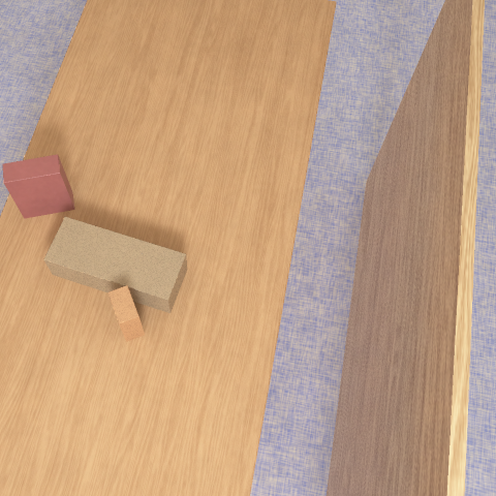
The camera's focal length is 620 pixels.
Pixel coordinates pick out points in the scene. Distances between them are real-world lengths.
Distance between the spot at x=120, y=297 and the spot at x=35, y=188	25.4 centimeters
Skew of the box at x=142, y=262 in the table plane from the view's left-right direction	17 degrees
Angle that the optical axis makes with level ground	65 degrees
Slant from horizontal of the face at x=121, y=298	0 degrees
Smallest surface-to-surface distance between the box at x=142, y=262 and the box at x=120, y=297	0.7 centimeters
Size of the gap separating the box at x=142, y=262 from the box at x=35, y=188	4.8 centimeters
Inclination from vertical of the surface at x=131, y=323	1 degree
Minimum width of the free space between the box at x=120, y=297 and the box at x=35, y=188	21.9 centimeters
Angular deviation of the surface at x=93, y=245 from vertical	90 degrees
